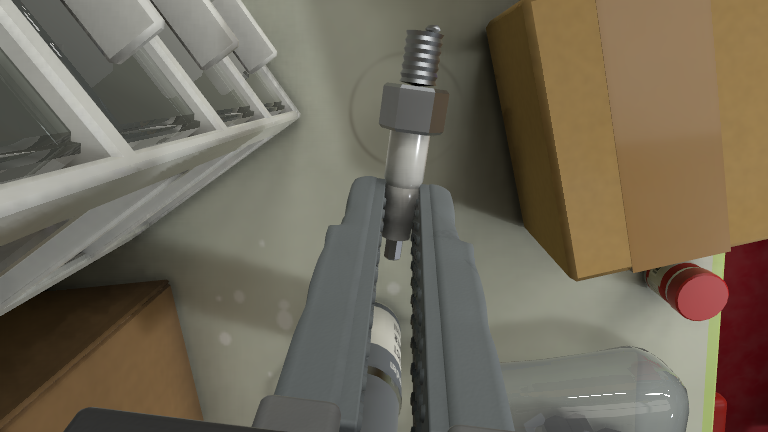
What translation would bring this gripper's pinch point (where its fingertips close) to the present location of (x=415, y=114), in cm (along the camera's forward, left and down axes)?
(-2.2, -0.4, -2.6)

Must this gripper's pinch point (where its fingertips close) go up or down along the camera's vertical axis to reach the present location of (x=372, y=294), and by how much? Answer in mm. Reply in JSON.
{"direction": "down", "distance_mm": 22}

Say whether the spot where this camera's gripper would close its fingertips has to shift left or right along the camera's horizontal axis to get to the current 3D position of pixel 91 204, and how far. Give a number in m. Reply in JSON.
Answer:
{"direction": "left", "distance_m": 0.072}

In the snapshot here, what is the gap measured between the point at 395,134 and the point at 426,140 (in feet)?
0.033

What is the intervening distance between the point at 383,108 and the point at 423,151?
0.019m

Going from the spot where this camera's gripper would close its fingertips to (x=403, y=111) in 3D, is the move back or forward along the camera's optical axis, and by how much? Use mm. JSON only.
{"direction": "back", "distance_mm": 22}

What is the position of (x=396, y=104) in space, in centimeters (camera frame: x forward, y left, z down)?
(14.7, -0.4, -3.4)

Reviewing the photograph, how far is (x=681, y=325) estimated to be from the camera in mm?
329

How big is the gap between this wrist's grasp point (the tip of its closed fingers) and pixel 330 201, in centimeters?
15.0

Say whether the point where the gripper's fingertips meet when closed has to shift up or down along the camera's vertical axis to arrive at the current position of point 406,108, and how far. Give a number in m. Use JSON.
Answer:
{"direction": "up", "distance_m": 0.028}

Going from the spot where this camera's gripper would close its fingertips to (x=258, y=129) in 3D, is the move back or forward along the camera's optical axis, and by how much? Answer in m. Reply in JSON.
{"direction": "forward", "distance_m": 0.040}

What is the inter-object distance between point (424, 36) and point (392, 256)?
7.1 cm

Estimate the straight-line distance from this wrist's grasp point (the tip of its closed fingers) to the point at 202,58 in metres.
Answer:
0.099

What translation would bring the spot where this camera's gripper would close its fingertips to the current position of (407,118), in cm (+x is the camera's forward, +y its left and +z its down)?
(-2.1, -0.2, -2.5)

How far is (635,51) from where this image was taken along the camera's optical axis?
0.200m

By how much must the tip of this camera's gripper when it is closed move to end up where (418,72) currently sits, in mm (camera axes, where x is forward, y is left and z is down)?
(-21, -5, -39)

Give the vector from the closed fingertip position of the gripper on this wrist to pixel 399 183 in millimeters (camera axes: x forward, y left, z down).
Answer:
(-13, 0, -6)

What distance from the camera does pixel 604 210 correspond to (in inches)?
8.59

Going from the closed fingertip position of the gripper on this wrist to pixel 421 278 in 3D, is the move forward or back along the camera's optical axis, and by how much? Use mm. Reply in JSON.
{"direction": "back", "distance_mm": 52}

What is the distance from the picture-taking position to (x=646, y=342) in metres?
0.333
